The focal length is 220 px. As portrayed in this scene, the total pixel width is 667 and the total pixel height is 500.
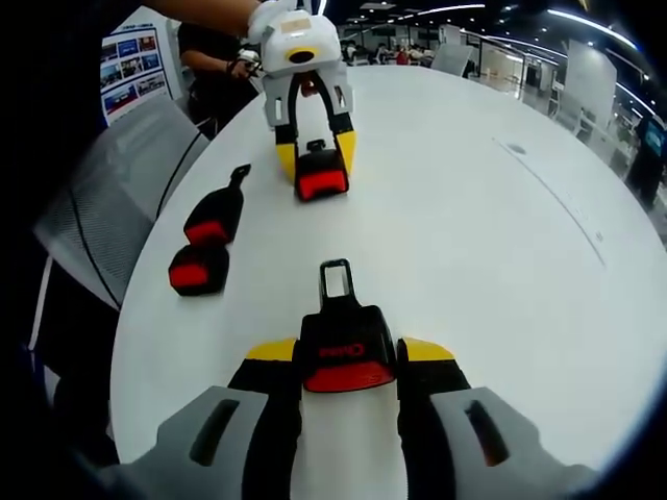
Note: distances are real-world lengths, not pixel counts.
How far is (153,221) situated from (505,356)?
561 millimetres

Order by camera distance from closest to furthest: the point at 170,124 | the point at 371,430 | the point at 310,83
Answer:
1. the point at 371,430
2. the point at 310,83
3. the point at 170,124

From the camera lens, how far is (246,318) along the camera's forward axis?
0.147 m

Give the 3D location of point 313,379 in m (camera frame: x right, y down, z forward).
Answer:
(-0.014, 0.069, 0.097)

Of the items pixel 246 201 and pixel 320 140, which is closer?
pixel 246 201

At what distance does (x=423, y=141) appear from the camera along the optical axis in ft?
0.958

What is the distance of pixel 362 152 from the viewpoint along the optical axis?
280 mm

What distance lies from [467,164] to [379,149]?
12.3 centimetres

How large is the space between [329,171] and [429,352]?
17.1 cm

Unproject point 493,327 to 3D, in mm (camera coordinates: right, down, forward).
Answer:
(106, 58, 118)

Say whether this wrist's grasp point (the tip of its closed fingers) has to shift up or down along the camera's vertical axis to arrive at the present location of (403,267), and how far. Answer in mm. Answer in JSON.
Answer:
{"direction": "up", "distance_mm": 45}

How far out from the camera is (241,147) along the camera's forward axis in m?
0.368

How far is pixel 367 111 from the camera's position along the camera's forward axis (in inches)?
15.94

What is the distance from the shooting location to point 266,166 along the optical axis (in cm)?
29.2

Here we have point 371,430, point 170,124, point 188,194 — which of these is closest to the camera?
point 371,430

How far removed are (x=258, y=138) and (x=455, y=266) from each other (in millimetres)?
412

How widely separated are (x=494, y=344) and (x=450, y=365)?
2.85 inches

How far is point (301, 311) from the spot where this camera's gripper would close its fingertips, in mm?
41

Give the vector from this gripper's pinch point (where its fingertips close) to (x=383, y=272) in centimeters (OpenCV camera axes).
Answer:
(2.7, -4.1, 3.4)

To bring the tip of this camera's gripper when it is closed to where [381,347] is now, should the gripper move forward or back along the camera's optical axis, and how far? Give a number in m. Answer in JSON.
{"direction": "back", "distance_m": 0.022}

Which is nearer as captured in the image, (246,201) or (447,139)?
(246,201)

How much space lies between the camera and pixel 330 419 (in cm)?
9.8

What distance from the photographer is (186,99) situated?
4.706ft

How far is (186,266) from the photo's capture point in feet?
0.479

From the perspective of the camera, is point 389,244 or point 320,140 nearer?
point 389,244

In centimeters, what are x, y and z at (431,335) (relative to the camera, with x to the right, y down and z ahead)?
(5.9, 5.9, 12.4)

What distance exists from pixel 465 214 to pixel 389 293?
0.376 ft
